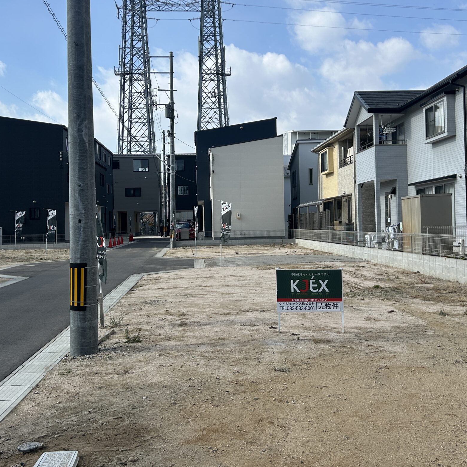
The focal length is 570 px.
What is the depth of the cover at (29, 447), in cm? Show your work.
Opposite edges: (17, 449), (42, 443)
Actual span ≈ 18.8 cm
Span in pixels = √((42 - 17)² + (449 - 443)²) = 26 px
Distance = focal length · actual span / span in pixels = 570 · 18.8 / 26 = 412.2 cm
